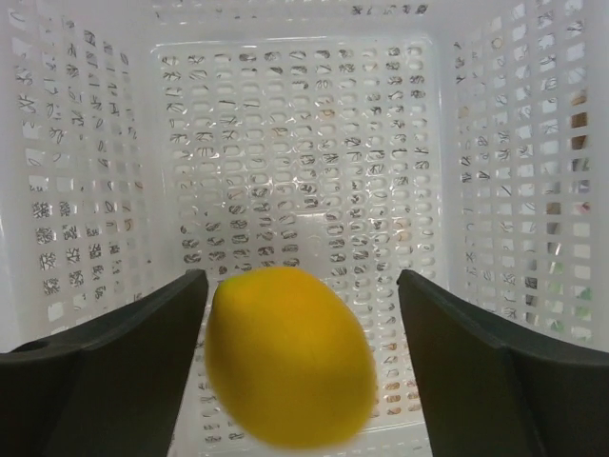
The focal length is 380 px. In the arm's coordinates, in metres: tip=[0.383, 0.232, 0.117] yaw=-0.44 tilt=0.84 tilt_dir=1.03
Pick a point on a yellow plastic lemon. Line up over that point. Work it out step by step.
Yellow plastic lemon: pixel (290, 366)
Spot straight below the gripper: (287, 255)
Gap right in the picture ~ -0.005 m
Gap up in the picture ~ -0.034 m
Picture right, in the arm's axes = (cos(yaw), sin(yaw)) = (cos(-0.44), sin(-0.44)) = (0.905, -0.426)
Picture up, in the arm's axes = (-sin(yaw), cos(yaw)) = (0.426, 0.905)
Move = gap right * picture right + gap up * picture up = -0.005 * (0.905, -0.426) + (-0.034) * (0.426, 0.905) = (-0.019, -0.029) m
New position = tip + move = (0.383, 0.232) + (-0.019, -0.029) = (0.364, 0.203) m
Length of the move = sqrt((-0.019)**2 + (-0.029)**2) = 0.035 m
Lined up before moving (within 0.02 m)? 0.035 >= 0.02, so no
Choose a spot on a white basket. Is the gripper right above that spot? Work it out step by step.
White basket: pixel (299, 124)
Spot straight below the gripper: (287, 255)
Gap right in the picture ~ 0.007 m
Gap up in the picture ~ 0.085 m
Picture right, in the arm's axes = (cos(yaw), sin(yaw)) = (cos(-0.44), sin(-0.44)) = (0.905, -0.426)
Picture up, in the arm's axes = (-sin(yaw), cos(yaw)) = (0.426, 0.905)
Move = gap right * picture right + gap up * picture up = 0.007 * (0.905, -0.426) + 0.085 * (0.426, 0.905) = (0.043, 0.074) m
New position = tip + move = (0.383, 0.232) + (0.043, 0.074) = (0.426, 0.306) m
Length of the move = sqrt(0.043**2 + 0.074**2) = 0.086 m
Lined up (within 0.02 m)? 0.086 >= 0.02, so no
